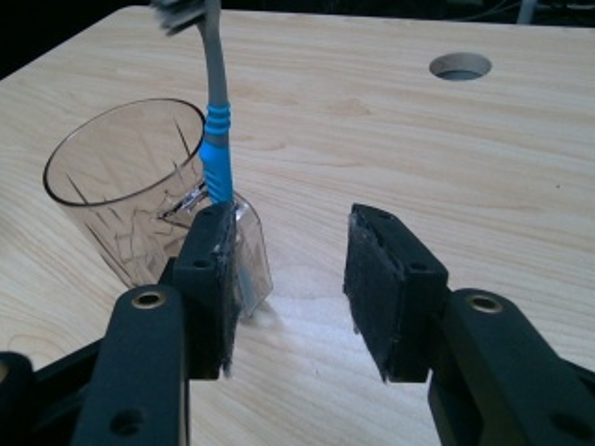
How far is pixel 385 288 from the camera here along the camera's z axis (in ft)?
0.273

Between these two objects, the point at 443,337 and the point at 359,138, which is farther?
the point at 359,138

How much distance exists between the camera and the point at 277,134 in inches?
13.28

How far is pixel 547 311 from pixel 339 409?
113 millimetres

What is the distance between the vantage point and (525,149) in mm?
287

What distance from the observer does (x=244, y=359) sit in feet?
0.683

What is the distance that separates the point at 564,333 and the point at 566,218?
7.6 cm

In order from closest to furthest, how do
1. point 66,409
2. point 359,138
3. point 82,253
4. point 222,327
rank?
1. point 66,409
2. point 222,327
3. point 82,253
4. point 359,138

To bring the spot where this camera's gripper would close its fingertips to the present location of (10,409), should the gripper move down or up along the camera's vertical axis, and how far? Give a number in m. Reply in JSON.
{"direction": "down", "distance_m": 0.018}

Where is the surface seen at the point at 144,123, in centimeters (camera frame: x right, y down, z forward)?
(-8.3, -5.4, 21.2)

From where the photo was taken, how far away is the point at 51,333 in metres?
0.233

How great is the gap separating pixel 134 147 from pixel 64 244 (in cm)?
11.9

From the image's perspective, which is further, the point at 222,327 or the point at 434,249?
the point at 434,249

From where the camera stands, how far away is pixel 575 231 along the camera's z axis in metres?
0.237

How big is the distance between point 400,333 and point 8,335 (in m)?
0.257

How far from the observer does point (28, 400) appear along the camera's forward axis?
2.14 inches

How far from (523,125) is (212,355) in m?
0.302

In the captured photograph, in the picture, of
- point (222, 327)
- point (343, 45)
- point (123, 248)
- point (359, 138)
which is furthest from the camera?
point (343, 45)

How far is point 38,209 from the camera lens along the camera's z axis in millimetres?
316

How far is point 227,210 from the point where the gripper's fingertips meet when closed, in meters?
0.021

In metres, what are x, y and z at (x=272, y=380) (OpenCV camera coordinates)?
(-0.013, 0.078, 0.199)

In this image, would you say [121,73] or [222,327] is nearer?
[222,327]

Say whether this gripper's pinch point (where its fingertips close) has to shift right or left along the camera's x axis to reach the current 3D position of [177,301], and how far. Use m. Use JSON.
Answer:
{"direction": "left", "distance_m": 0.019}

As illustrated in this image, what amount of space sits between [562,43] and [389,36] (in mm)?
149

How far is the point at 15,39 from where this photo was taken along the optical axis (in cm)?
62.4

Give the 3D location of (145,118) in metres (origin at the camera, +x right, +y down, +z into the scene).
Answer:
(-0.081, -0.056, 0.210)

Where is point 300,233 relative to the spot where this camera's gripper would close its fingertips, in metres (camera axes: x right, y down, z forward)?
(0.003, 0.000, 0.149)
